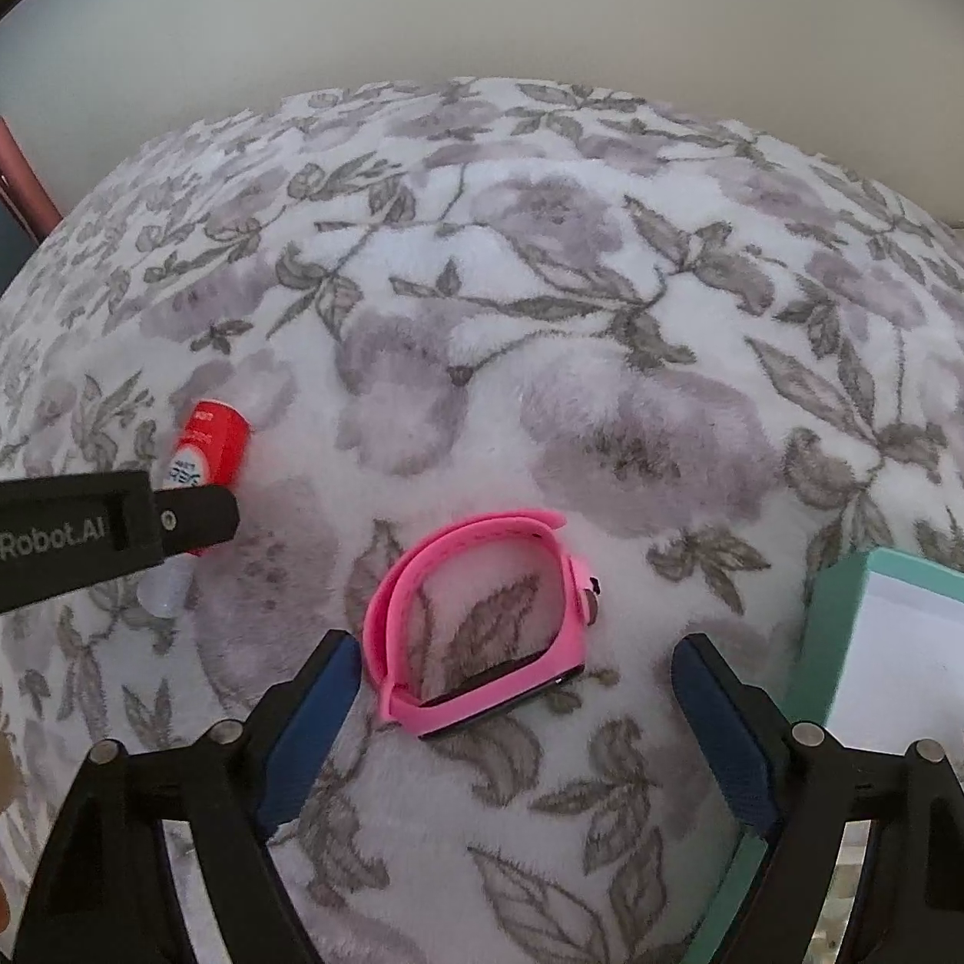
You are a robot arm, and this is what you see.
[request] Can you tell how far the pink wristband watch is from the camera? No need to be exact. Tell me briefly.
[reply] Somewhere near 4 inches.
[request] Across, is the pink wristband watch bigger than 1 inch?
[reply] yes
